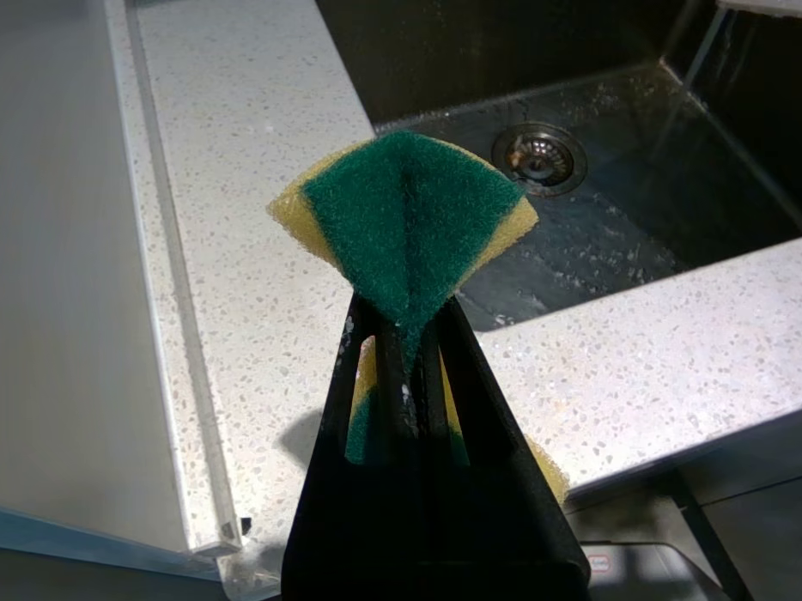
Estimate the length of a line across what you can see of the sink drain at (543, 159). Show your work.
True span ≈ 11.7 cm
Endpoints: (505, 130), (577, 186)
Apparent span = √((577 - 505)² + (186 - 130)²) = 91 px
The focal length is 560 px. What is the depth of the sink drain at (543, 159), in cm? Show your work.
Distance from the camera = focal length × true span / apparent span = 560 × 11.7 / 91 = 72.0 cm
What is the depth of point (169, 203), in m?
0.371
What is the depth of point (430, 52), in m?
0.652
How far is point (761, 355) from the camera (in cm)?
32.5
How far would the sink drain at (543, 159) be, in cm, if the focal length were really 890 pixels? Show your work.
Distance from the camera = focal length × true span / apparent span = 890 × 11.7 / 91 = 114.4 cm
